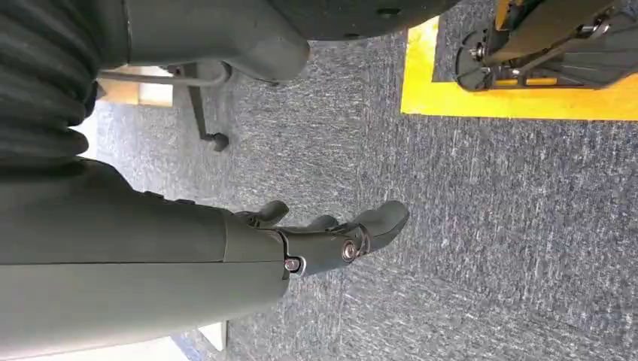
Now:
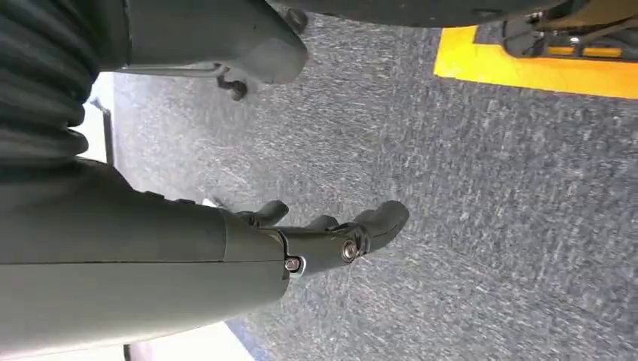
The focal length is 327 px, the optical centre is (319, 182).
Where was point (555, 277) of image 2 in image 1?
[539, 294]
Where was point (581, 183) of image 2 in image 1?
[546, 199]
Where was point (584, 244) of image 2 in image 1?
[559, 258]
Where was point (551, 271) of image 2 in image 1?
[534, 289]
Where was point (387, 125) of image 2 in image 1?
[364, 163]
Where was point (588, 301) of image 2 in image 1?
[574, 316]
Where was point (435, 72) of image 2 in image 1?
[402, 110]
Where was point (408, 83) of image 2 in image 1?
[379, 121]
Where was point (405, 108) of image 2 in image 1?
[379, 145]
